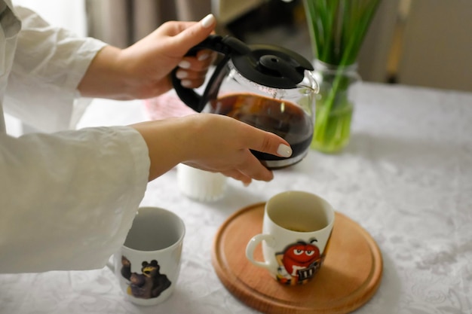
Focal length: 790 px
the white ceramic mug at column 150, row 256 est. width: 7.1 centimeters
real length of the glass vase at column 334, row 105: 13.9 centimeters
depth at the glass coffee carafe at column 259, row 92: 99.7 centimeters
